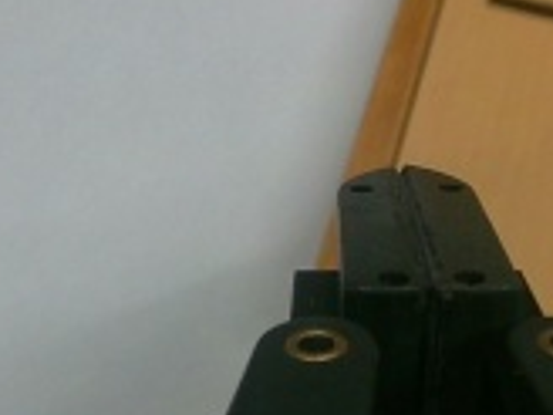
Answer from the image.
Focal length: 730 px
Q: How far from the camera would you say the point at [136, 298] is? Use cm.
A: 15.9 cm
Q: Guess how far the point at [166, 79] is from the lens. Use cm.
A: 18.8 cm
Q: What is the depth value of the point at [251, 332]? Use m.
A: 0.154 m
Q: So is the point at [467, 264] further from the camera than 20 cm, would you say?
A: no
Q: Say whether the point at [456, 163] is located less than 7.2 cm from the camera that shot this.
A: no
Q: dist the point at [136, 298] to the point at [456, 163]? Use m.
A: 0.073 m
